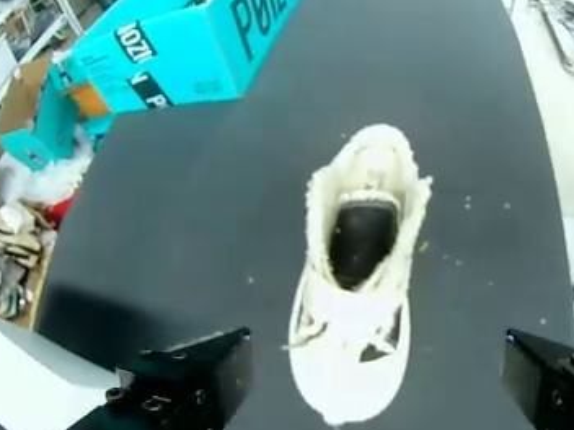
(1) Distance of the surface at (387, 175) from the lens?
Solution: 304 millimetres
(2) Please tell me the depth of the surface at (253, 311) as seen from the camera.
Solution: 326 millimetres
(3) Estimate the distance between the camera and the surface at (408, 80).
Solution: 427 millimetres
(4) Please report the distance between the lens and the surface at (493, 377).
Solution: 236 millimetres
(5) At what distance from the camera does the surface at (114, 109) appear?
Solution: 541 millimetres
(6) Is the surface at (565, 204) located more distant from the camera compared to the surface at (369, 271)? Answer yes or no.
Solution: yes
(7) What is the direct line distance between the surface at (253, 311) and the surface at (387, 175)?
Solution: 182 millimetres
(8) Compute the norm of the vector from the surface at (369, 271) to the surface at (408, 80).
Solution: 307 millimetres
